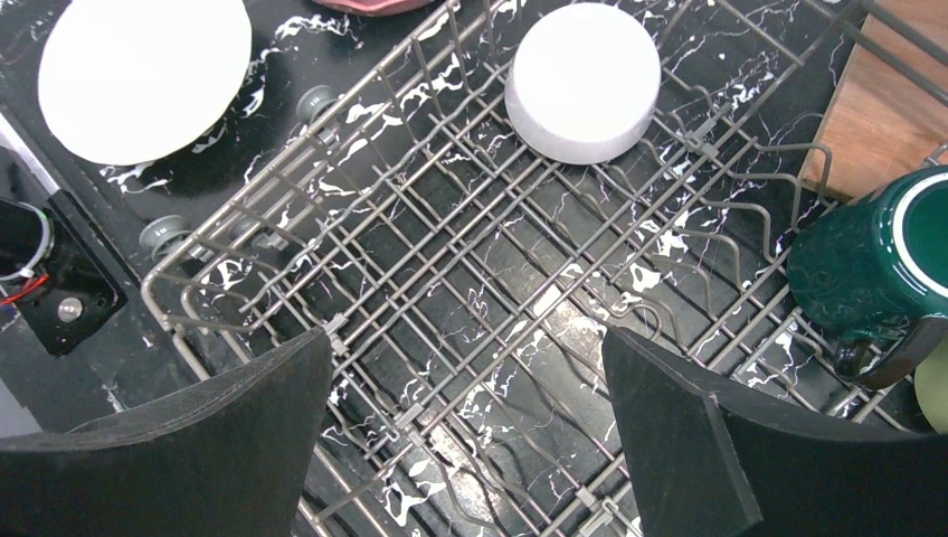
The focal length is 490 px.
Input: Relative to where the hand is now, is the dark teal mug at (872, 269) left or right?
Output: right
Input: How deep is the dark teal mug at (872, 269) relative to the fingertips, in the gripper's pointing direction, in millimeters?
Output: roughly 78 millimeters
